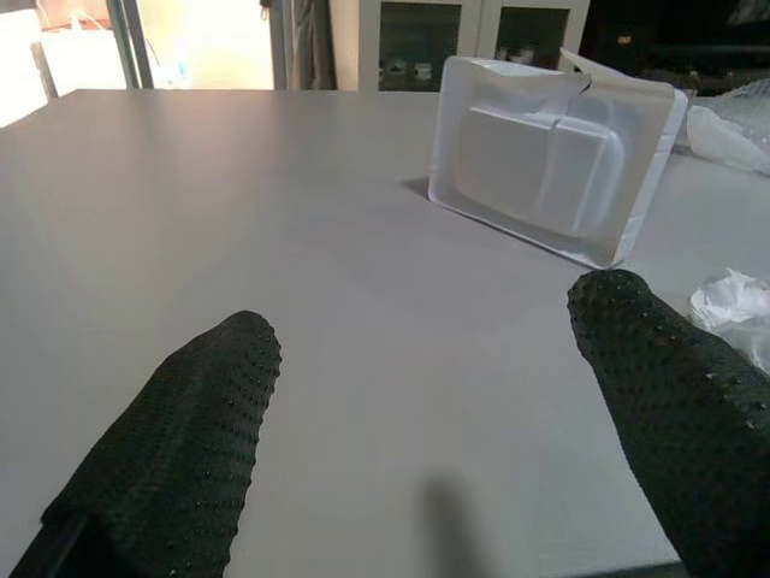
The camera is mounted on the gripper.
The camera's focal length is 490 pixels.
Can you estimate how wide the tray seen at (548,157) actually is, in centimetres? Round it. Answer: Somewhere near 14 centimetres.
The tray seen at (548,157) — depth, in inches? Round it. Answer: Roughly 11 inches from the viewpoint.
